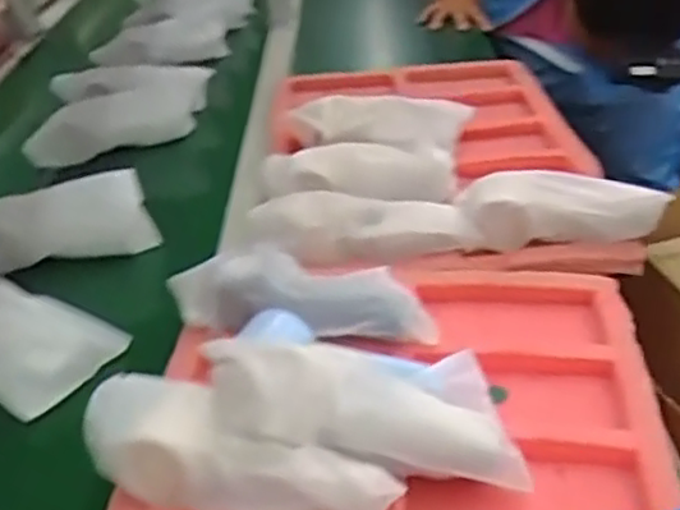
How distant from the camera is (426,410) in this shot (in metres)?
0.47

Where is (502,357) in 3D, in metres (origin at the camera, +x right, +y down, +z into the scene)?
(0.117, 0.073, 0.564)

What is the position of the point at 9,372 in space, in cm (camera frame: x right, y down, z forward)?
(-24.6, 8.8, 58.5)

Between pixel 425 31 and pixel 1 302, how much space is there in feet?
2.77

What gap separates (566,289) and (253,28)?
2.833 ft

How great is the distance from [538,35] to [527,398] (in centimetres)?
86.2

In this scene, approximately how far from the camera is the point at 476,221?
0.68 meters

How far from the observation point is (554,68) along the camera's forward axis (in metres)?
1.26

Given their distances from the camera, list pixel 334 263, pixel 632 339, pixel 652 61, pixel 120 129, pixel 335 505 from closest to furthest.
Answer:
pixel 335 505 → pixel 632 339 → pixel 334 263 → pixel 120 129 → pixel 652 61

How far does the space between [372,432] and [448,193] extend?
34.4 cm

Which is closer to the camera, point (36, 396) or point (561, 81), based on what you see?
point (36, 396)

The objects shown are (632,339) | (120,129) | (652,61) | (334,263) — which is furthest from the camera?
(652,61)

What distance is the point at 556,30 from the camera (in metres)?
1.23

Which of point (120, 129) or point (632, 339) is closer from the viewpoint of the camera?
point (632, 339)

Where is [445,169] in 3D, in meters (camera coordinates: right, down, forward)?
(0.100, -0.081, 0.745)

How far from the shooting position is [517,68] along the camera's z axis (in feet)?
3.33

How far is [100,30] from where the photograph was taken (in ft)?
4.57

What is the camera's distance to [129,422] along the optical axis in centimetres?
46.1

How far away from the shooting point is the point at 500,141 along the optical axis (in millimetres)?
861

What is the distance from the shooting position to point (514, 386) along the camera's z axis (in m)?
0.55

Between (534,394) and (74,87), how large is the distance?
2.354 feet

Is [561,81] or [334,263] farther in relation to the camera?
[561,81]

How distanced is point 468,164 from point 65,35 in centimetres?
87.1
